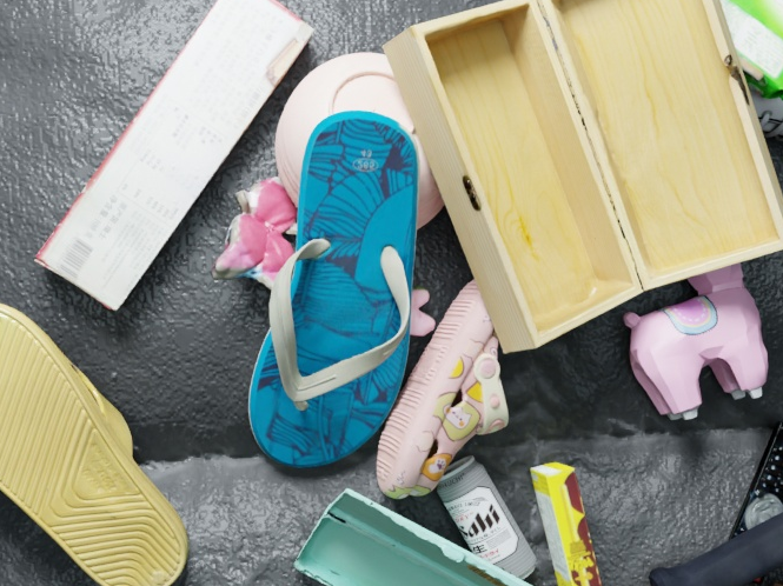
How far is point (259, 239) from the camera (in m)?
0.84
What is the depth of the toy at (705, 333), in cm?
90.1
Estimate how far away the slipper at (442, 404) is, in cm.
87.0
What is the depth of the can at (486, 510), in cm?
89.3
